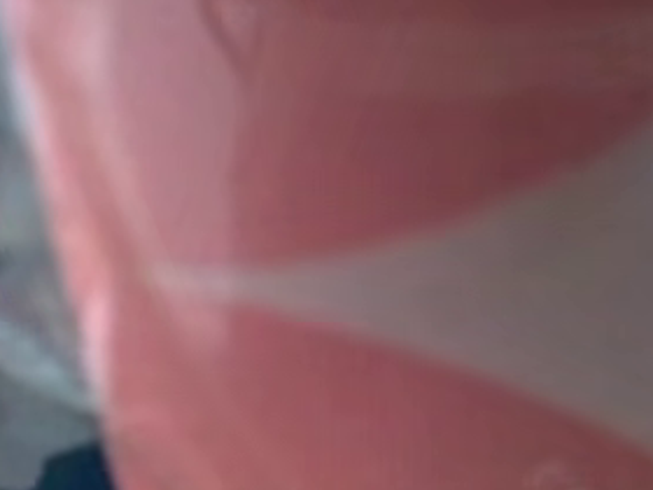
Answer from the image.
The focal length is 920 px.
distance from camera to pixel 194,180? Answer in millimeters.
47 mm.
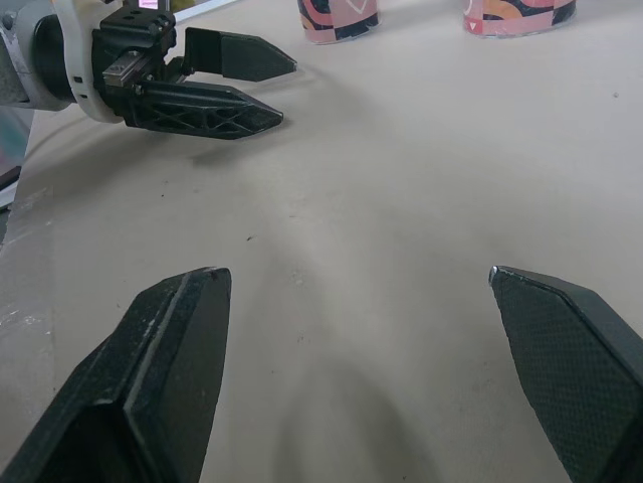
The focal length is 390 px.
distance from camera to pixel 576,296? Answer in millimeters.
73 mm.
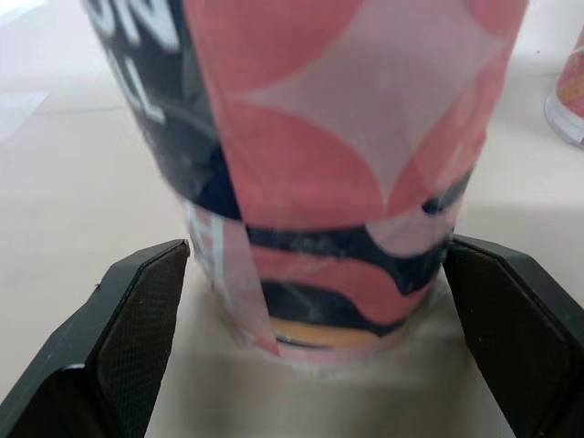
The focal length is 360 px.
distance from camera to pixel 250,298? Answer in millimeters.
79 mm.
